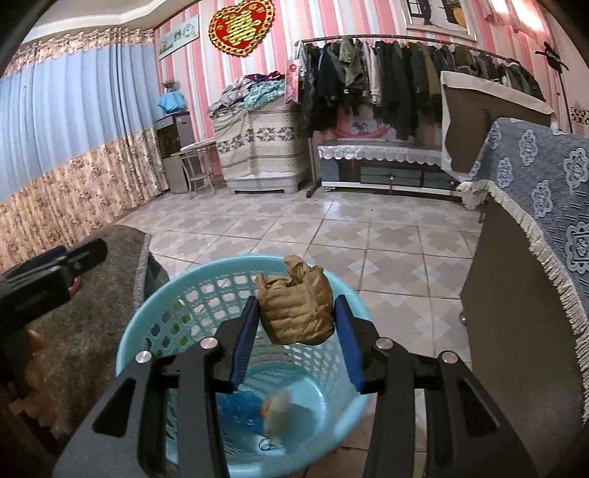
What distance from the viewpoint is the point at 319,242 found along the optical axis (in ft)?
4.013

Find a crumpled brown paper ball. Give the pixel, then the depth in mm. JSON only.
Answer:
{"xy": [295, 309], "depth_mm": 117}

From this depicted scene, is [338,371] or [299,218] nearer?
[338,371]

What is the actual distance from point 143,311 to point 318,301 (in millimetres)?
208

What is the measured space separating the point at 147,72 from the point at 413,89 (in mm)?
3065

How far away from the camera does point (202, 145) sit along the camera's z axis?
197.6 cm

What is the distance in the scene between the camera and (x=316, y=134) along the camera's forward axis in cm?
180.5

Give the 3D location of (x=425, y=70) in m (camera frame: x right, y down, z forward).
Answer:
(0.867, -1.147, 1.001)

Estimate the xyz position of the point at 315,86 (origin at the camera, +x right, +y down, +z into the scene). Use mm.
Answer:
(137, -1085, 1317)

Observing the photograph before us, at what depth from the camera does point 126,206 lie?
2.166 m

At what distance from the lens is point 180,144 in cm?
224.8

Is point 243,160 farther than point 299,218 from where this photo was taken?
Yes

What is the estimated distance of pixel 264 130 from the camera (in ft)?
5.510

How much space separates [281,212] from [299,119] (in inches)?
32.15

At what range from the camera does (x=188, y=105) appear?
7.252ft

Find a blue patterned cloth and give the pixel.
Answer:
(545,191)

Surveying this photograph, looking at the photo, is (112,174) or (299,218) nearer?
(299,218)

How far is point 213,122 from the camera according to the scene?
177.3cm

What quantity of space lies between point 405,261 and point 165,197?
108.64 inches
